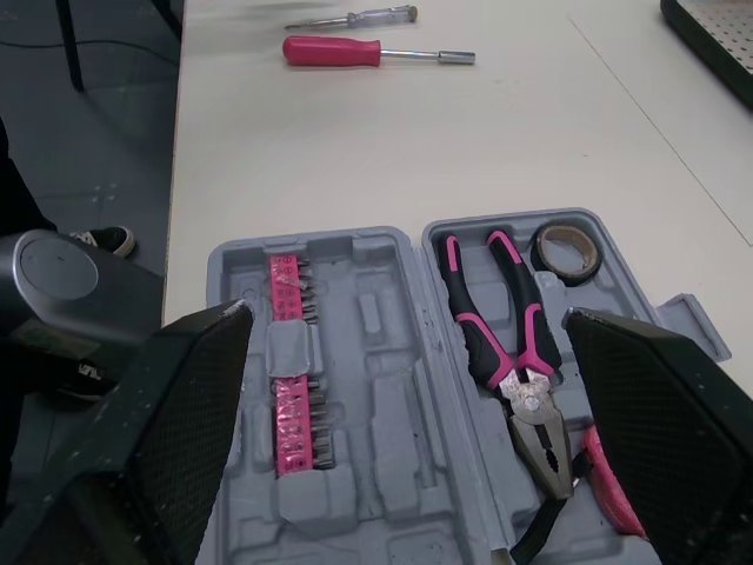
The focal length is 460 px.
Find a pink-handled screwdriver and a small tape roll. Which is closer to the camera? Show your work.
Pink-handled screwdriver: at (301, 50), depth ≈ 40.0 cm
Small tape roll: at (568, 234), depth ≈ 29.4 cm
Depths: 29.4 < 40.0
Closer to the camera: small tape roll
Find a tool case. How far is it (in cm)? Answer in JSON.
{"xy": [430, 485], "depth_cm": 20.8}
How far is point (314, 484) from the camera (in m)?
0.202
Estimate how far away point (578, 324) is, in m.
0.097
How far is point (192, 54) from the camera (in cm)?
42.8
